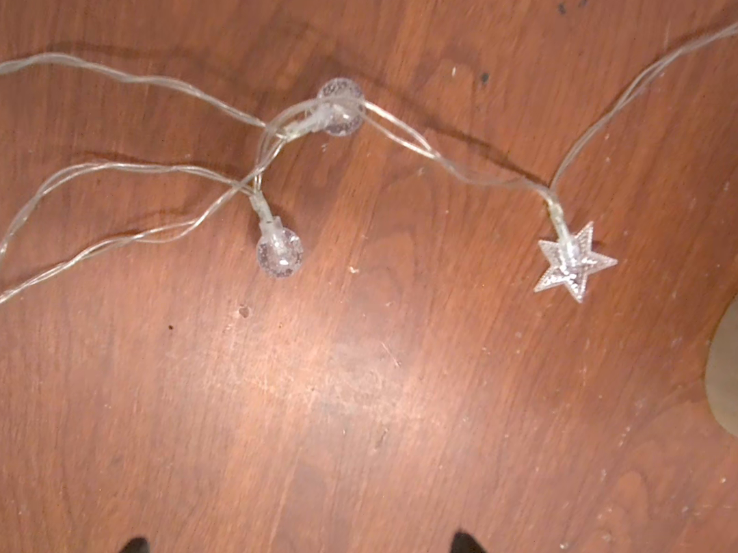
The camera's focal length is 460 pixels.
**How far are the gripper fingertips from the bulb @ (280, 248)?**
Around 9.1 centimeters.

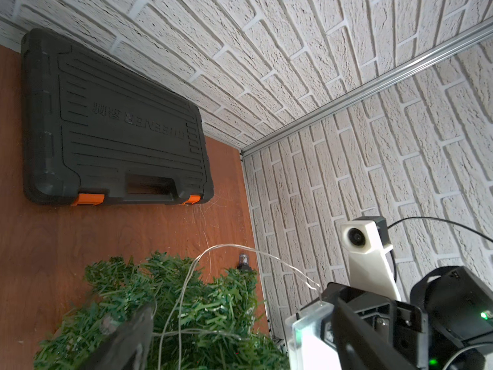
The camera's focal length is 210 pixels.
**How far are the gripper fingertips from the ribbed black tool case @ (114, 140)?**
Around 40.1 centimeters.

